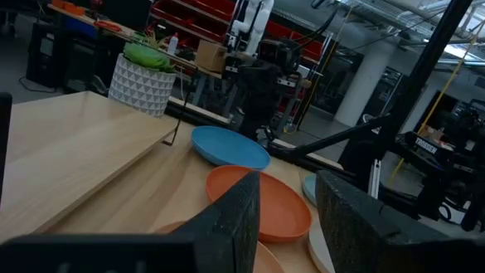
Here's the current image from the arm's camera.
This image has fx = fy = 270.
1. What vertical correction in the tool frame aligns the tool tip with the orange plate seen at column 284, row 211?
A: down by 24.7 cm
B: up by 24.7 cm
A
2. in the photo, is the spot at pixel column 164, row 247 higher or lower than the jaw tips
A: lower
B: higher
A
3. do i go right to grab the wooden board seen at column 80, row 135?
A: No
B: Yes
A
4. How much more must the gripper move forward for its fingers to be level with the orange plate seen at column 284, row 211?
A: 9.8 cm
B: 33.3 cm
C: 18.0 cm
B
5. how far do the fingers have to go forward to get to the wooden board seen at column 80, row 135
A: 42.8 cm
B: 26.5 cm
B
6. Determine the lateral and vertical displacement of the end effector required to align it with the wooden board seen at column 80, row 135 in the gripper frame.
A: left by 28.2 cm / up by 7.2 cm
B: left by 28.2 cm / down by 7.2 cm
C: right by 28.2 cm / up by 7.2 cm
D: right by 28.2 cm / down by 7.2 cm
B
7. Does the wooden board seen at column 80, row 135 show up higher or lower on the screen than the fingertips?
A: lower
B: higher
B
